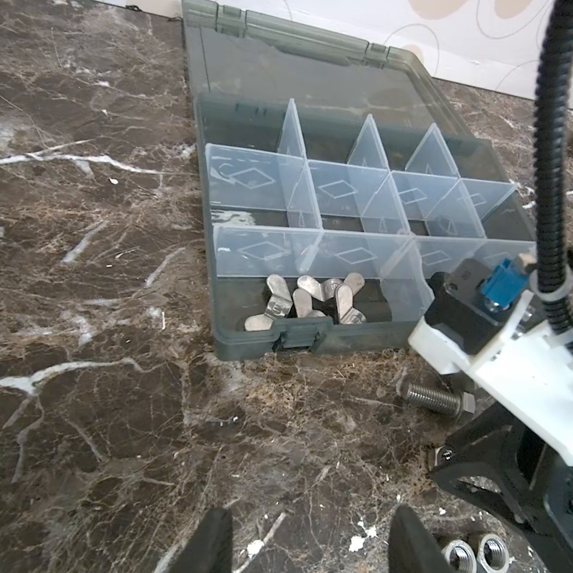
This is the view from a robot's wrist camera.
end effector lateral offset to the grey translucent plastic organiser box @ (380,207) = right: 6.1 centimeters
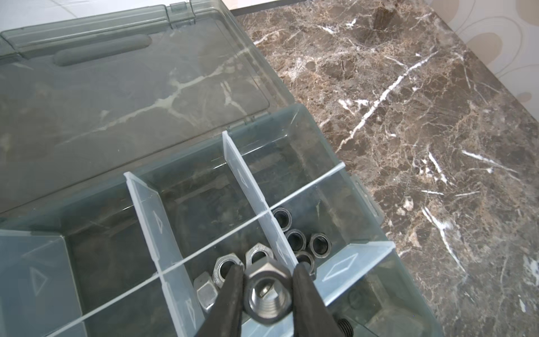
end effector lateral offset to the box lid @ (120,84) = left: 15.8 centimeters
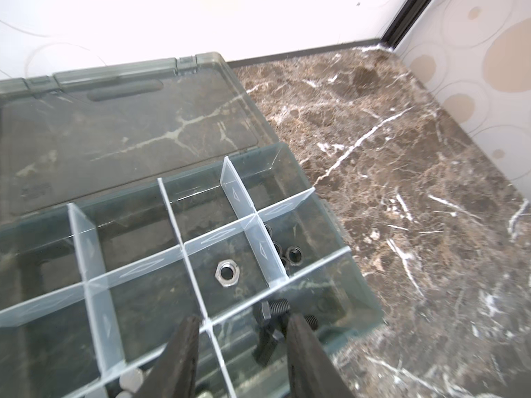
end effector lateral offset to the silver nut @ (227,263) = left: 1.5 centimeters
